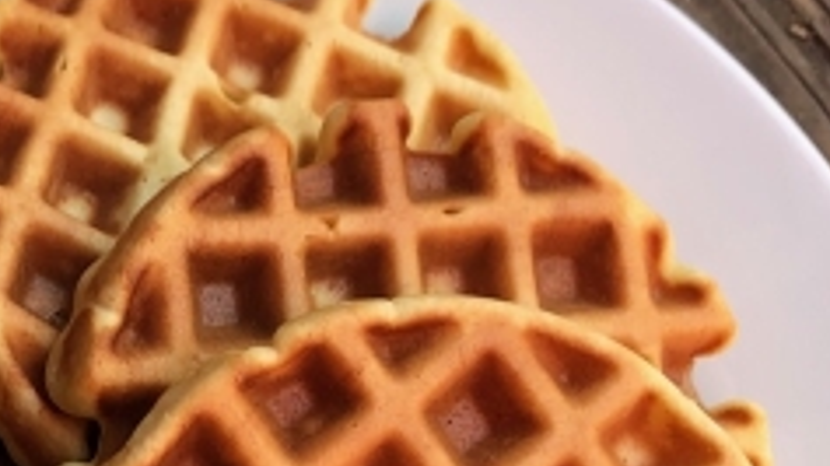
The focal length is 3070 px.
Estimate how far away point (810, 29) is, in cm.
44.5
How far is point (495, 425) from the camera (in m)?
0.375
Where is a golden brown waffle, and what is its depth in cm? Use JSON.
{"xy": [369, 250], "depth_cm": 37.9}
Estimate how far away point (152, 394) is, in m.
0.368
